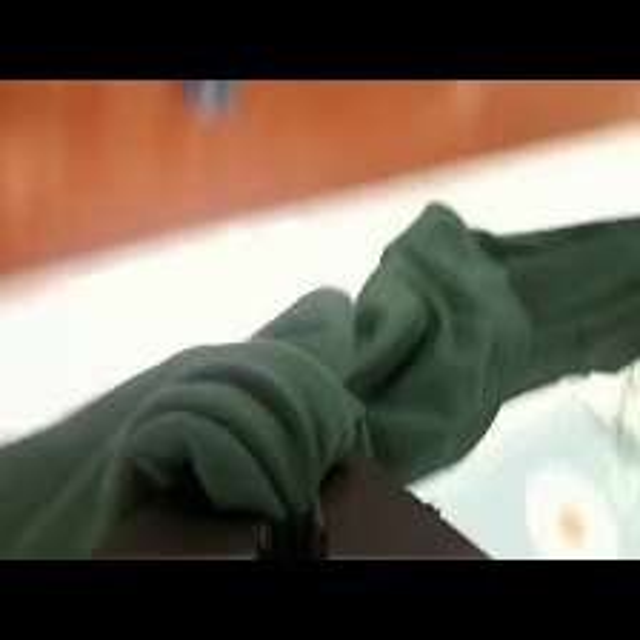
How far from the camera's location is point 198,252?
2.920 ft

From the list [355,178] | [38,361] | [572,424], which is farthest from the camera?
[355,178]

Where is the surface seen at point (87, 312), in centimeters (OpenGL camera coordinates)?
(-23.8, 2.1, -77.6)

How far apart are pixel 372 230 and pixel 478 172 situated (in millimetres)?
320

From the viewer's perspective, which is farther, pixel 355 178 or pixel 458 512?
pixel 355 178

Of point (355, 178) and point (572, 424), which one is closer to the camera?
point (572, 424)

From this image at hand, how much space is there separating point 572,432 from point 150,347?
559 millimetres

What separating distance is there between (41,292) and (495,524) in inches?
22.77

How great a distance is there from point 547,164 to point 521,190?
0.139 metres

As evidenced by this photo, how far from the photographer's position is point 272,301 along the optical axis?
0.874 meters

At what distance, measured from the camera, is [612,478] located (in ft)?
2.886

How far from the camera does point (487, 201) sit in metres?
1.185

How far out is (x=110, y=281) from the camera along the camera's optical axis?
813 millimetres

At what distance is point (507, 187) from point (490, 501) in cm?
65.3

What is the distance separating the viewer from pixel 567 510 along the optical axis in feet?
2.707

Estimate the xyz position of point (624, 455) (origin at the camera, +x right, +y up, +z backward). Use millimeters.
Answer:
(433, -166, -911)

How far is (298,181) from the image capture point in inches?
42.45

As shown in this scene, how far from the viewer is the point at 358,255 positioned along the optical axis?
98.5cm

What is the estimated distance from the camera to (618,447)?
91.7 centimetres

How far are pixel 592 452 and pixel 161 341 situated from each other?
571mm

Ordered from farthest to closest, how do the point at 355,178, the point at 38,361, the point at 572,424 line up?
the point at 355,178 > the point at 572,424 > the point at 38,361

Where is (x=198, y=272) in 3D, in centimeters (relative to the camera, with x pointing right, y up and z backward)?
(-12.5, 7.4, -86.7)
